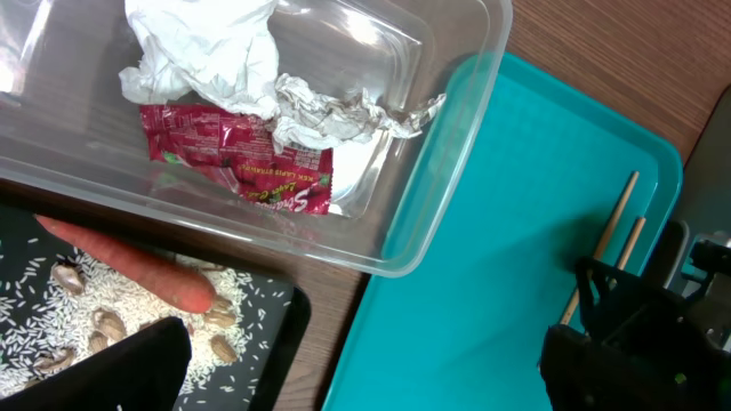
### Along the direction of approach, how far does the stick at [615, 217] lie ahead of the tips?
The forward offset of the stick at [615, 217] from the gripper's fingertips along the gripper's axis is 28 centimeters.

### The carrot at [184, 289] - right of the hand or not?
No.

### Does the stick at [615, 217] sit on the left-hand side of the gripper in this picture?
No.

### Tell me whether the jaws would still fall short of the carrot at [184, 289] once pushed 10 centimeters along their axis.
Yes.

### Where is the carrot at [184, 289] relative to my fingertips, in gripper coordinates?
The fingertips will meet the carrot at [184, 289] after a gripper-frame move of 13 centimeters to the left, 10 centimeters down and 14 centimeters forward.

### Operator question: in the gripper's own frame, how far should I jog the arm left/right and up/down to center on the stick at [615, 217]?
In gripper coordinates, pointing the fingers straight at the stick at [615, 217] calls for a shift of 27 centimeters to the right and 11 centimeters down.

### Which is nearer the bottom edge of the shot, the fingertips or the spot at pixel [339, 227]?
The fingertips are nearer the bottom of the shot than the spot at pixel [339, 227].

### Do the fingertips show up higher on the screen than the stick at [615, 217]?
No.

